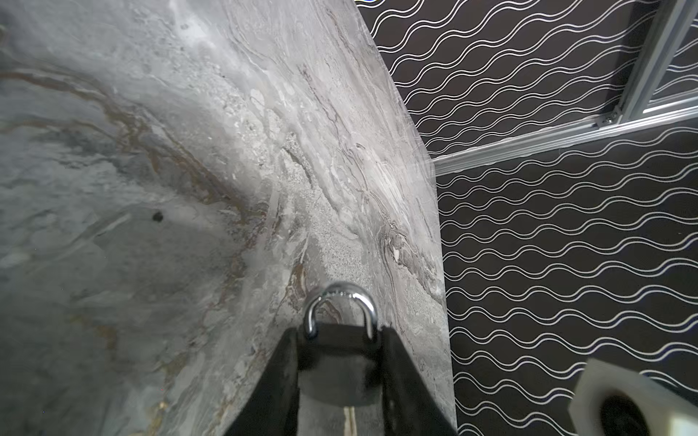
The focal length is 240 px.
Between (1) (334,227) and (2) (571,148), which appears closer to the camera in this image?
(1) (334,227)

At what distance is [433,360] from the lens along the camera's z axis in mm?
402

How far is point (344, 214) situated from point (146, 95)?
16.5 centimetres

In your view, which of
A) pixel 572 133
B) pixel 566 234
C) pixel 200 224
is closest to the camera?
pixel 200 224

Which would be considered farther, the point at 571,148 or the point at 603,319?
the point at 571,148

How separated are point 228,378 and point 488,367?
570mm

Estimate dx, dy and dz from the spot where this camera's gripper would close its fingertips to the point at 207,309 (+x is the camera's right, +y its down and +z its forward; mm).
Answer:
(-65, -3, 23)

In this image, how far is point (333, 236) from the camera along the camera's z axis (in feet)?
0.71

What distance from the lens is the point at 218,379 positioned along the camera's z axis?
0.383 feet

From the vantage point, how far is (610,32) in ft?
1.34

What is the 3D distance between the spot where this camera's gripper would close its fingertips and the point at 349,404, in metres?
0.02

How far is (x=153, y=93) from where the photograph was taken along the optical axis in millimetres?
112

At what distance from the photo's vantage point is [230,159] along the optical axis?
140mm

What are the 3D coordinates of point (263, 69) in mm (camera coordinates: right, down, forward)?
(-57, -89, 174)

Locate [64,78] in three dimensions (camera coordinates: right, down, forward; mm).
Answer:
(-101, -42, 88)

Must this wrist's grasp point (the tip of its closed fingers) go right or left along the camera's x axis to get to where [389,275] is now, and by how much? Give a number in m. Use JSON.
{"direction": "right", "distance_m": 0.059}

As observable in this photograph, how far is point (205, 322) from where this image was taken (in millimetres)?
116

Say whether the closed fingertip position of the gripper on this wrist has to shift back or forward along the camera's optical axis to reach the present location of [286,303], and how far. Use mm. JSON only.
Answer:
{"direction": "forward", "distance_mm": 65}

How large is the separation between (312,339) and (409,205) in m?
0.35

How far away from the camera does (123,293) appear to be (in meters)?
0.09

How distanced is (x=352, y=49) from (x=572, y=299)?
22.89 inches

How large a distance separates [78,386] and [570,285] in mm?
674

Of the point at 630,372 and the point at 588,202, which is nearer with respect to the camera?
the point at 630,372

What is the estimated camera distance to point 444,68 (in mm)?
482

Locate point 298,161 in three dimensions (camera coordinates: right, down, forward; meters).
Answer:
(-0.035, -0.031, 0.190)

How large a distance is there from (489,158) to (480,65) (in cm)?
26.8

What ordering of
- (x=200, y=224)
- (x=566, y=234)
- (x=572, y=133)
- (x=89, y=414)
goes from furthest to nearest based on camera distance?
(x=572, y=133)
(x=566, y=234)
(x=200, y=224)
(x=89, y=414)
